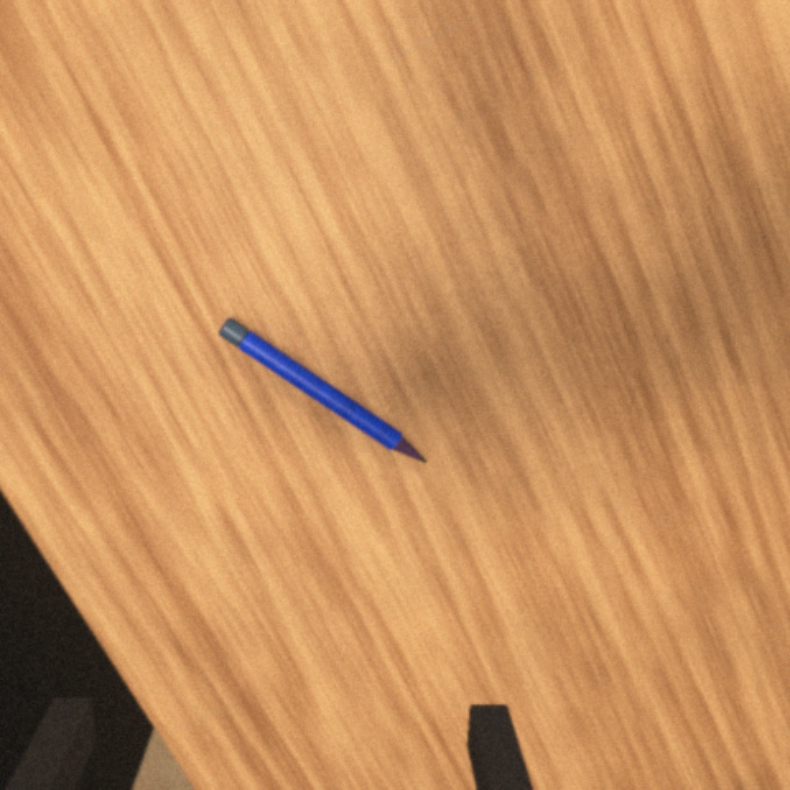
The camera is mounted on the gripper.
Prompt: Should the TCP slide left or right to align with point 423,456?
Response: Easy: right.

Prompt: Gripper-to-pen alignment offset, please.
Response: I'd say 0.1 centimeters to the right and 1.3 centimeters up.

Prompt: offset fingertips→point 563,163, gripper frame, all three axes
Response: Should be 10.4 centimeters to the right, 10.7 centimeters up and 20.4 centimeters forward.

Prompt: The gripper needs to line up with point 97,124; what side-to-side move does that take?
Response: Around 8.9 centimeters to the left.

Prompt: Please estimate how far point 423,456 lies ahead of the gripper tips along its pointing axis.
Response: Approximately 19.9 centimeters.

